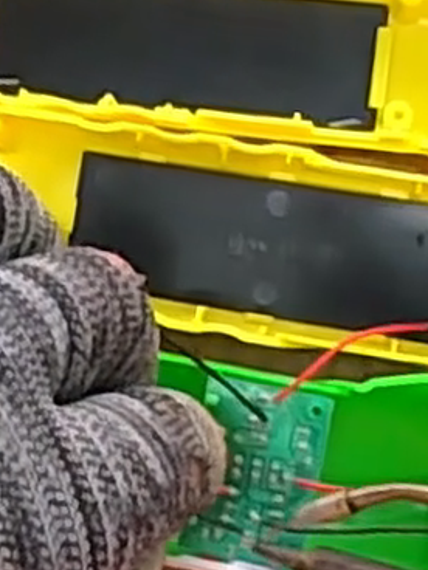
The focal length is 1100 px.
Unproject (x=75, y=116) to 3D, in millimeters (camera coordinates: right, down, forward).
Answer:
(-30, -37, 241)

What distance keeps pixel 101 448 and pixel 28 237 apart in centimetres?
4.3

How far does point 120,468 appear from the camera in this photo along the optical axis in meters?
0.157

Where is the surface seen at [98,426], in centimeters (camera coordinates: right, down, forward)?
(-1.7, 2.0, 15.9)

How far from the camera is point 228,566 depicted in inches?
8.72

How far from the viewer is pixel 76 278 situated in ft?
0.558

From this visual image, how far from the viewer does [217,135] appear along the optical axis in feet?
0.782

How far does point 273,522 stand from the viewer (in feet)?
0.727

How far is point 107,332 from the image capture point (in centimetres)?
17.0

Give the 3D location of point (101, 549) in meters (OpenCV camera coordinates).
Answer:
(-0.015, 0.036, 0.152)

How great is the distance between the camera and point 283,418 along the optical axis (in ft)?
0.738

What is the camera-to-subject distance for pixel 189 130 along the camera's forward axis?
0.239 m

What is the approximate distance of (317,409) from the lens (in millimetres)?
224
